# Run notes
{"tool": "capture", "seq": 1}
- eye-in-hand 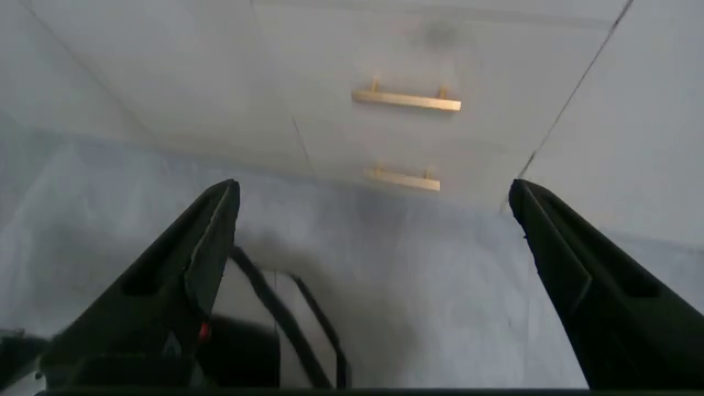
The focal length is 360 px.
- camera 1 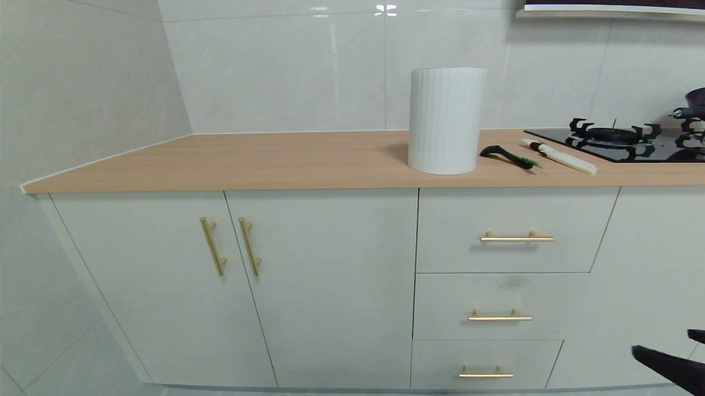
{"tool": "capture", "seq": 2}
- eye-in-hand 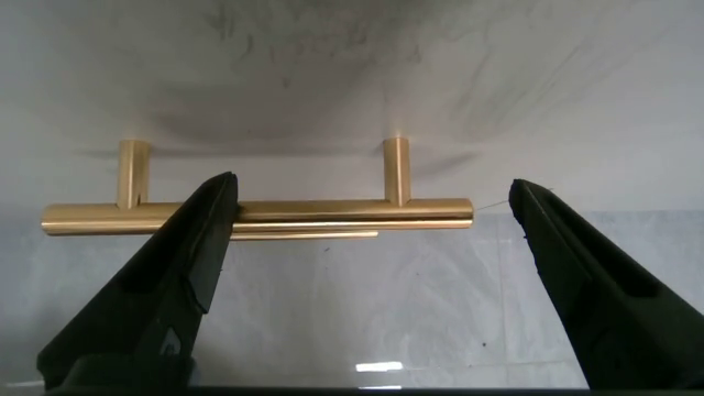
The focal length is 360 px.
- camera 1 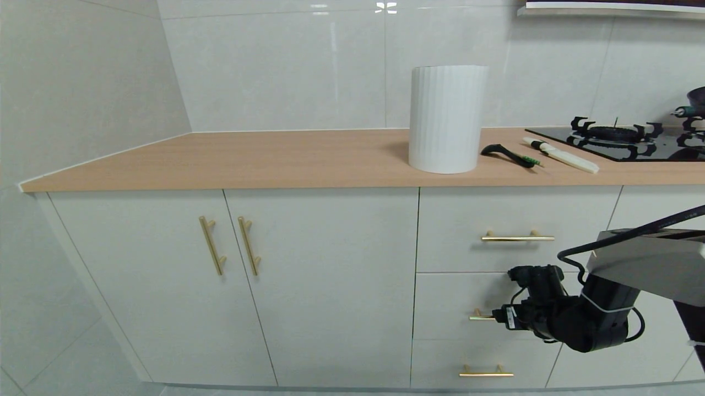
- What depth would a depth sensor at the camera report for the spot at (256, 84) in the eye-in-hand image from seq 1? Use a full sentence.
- The distance from the camera to the spot at (256, 84) in the eye-in-hand image from seq 1 is 55.4 centimeters.
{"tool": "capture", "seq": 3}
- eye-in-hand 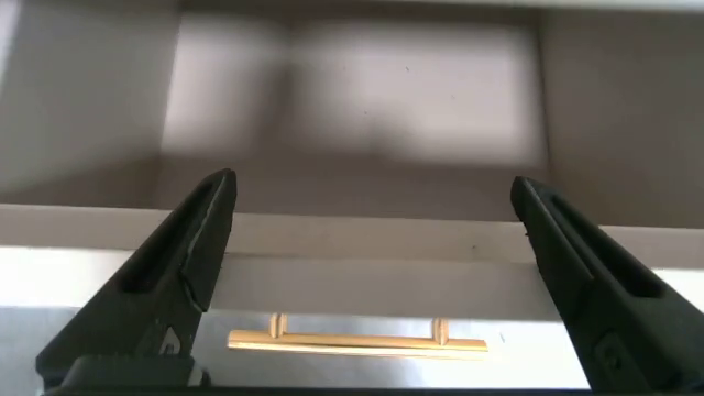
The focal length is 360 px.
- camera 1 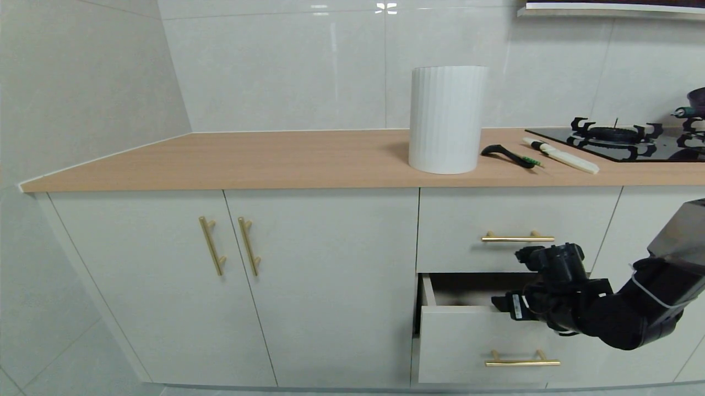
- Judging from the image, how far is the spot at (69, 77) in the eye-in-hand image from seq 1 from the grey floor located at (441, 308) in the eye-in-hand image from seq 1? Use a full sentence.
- The distance separating the spot at (69, 77) in the eye-in-hand image from seq 1 and the grey floor located at (441, 308) in the eye-in-hand image from seq 1 is roughly 86.3 centimeters.
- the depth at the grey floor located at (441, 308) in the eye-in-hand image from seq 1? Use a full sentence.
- The camera depth at the grey floor located at (441, 308) in the eye-in-hand image from seq 1 is 75.1 centimeters.
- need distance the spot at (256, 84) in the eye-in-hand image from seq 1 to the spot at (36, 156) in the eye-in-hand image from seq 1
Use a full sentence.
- The spot at (256, 84) in the eye-in-hand image from seq 1 and the spot at (36, 156) in the eye-in-hand image from seq 1 are 85.6 centimeters apart.
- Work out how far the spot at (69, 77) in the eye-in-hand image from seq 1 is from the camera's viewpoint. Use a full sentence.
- Measured from the camera, the spot at (69, 77) in the eye-in-hand image from seq 1 is 68.3 centimeters away.
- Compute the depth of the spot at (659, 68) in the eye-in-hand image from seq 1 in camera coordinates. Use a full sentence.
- From the lens, the spot at (659, 68) in the eye-in-hand image from seq 1 is about 37.6 centimeters away.
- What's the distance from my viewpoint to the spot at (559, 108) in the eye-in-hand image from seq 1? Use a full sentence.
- In camera coordinates, the spot at (559, 108) in the eye-in-hand image from seq 1 has a depth of 45.4 centimeters.
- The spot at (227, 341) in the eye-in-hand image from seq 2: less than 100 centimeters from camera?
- Yes.
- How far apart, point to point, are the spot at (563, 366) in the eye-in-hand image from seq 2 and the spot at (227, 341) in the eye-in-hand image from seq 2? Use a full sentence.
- The spot at (563, 366) in the eye-in-hand image from seq 2 and the spot at (227, 341) in the eye-in-hand image from seq 2 sit about 50.5 centimeters from each other.
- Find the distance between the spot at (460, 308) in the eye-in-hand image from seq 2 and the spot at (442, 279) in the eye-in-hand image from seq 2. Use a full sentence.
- The vector from the spot at (460, 308) in the eye-in-hand image from seq 2 to the spot at (442, 279) in the eye-in-hand image from seq 2 has a length of 5.1 centimeters.
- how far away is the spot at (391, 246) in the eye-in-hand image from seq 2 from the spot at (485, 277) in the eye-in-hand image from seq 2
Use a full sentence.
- The segment joining the spot at (485, 277) in the eye-in-hand image from seq 2 and the spot at (391, 246) in the eye-in-hand image from seq 2 has a length of 15.4 centimeters.
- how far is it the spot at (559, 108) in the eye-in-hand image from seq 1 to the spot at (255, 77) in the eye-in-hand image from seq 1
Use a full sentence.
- The vector from the spot at (559, 108) in the eye-in-hand image from seq 1 to the spot at (255, 77) in the eye-in-hand image from seq 1 has a length of 42.2 centimeters.
